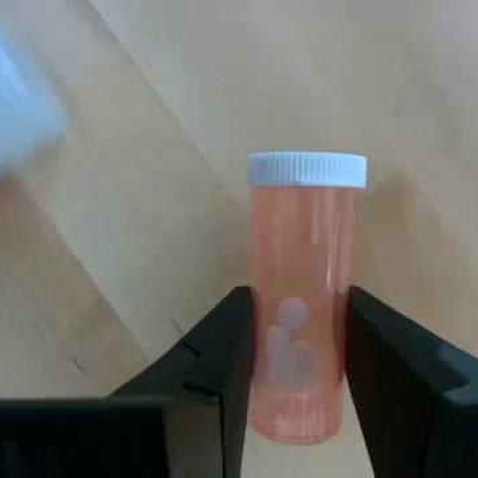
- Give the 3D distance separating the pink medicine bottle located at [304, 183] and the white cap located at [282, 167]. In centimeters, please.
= 0.6
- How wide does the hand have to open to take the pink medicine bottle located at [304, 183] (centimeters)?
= 2.1
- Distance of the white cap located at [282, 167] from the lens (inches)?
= 3.5
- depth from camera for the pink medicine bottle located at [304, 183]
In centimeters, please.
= 8.9
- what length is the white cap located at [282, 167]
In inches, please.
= 1.0
